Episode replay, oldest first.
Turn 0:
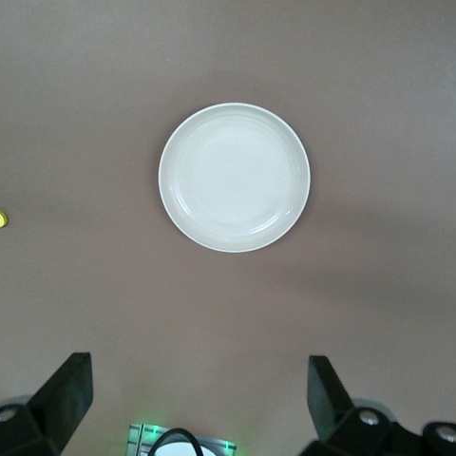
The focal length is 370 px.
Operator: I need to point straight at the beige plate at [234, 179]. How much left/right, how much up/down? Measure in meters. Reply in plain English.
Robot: Aiming the tool tip at the beige plate at [234, 179] without moving forward requires 0.023 m to the right and 0.089 m up.
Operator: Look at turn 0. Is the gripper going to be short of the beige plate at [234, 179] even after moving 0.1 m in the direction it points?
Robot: yep
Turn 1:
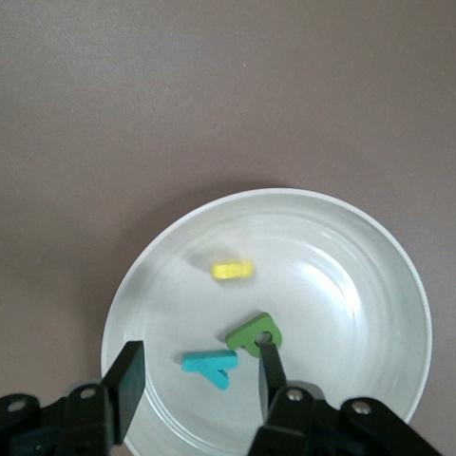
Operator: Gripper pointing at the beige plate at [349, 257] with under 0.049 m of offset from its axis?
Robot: nope
